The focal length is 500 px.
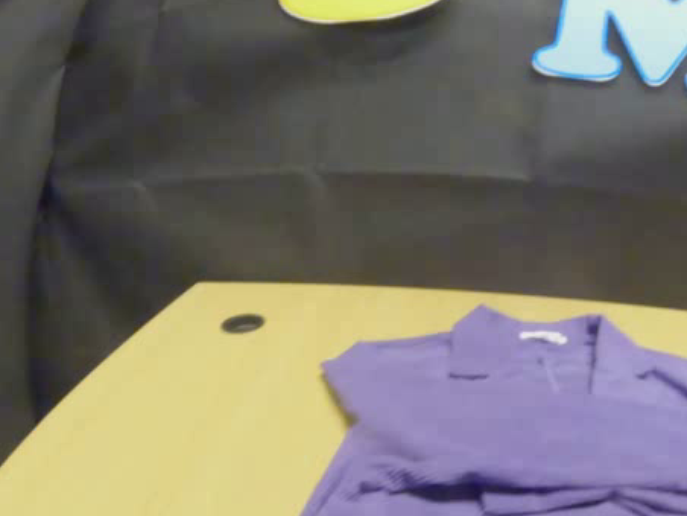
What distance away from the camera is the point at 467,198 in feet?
2.167

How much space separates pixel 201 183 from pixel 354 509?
2.250 ft

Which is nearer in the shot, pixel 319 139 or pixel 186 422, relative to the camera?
pixel 186 422

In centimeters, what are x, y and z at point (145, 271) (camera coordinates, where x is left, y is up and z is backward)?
(41.2, -0.6, -95.2)

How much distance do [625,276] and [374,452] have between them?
0.480 metres

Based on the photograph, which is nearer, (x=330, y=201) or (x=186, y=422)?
(x=186, y=422)

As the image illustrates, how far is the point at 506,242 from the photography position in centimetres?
66.2

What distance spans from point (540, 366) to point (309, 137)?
0.493 metres

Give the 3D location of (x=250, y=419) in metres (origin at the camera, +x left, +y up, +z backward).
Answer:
(0.091, -0.157, -0.417)

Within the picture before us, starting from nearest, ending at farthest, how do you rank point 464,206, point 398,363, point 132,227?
point 398,363
point 464,206
point 132,227

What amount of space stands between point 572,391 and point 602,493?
0.189 metres

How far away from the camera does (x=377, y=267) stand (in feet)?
2.488

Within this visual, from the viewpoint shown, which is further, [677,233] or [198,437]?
[677,233]

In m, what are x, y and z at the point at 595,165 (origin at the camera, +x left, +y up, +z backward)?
(-0.311, 0.154, -0.568)

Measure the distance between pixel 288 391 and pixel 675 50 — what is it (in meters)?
0.637

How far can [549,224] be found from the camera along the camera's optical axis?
0.625m

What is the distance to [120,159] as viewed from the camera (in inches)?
34.47

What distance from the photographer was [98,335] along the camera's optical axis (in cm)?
99.6

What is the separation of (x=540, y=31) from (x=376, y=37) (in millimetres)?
215

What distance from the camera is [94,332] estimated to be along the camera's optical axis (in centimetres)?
98.9

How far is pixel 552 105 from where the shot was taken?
1.850ft

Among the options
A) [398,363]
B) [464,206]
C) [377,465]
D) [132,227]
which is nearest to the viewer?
[377,465]

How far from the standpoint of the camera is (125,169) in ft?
2.888
